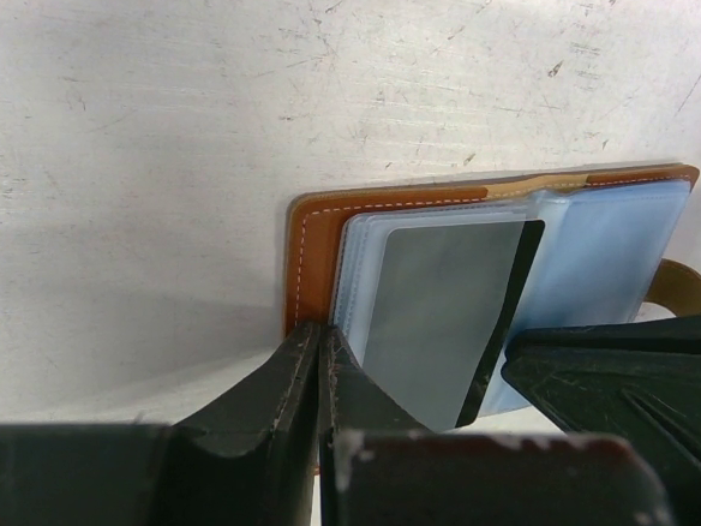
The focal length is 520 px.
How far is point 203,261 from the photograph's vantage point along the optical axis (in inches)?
4.97

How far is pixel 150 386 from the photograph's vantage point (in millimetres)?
137

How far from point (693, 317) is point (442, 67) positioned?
120mm

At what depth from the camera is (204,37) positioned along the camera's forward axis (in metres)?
0.103

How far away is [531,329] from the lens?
0.611 feet

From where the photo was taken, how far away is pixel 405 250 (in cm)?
14.6

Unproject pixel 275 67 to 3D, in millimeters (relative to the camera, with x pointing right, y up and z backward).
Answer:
(-16, 42, -112)

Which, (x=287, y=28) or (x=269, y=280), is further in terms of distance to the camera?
(x=269, y=280)

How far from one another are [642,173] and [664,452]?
9.2cm

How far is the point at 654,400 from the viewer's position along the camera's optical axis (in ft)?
0.513

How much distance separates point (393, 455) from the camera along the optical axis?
0.032 metres

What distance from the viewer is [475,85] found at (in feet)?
0.450

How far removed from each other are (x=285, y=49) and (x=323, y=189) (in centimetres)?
3.5

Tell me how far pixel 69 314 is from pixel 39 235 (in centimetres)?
2.1

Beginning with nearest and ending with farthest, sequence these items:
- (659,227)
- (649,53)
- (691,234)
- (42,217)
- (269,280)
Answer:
1. (42,217)
2. (269,280)
3. (649,53)
4. (659,227)
5. (691,234)

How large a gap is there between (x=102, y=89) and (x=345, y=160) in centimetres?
5.7

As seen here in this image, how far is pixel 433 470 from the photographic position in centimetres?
3.1

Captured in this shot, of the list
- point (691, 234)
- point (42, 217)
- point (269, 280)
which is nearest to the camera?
point (42, 217)

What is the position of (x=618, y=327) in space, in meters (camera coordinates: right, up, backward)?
(0.091, -0.022, -0.176)

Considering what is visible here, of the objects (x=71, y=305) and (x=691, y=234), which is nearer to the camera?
(x=71, y=305)

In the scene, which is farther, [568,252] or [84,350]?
[568,252]

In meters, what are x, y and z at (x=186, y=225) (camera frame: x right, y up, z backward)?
(-0.038, 0.009, -0.120)

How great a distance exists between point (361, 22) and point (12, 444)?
108 millimetres
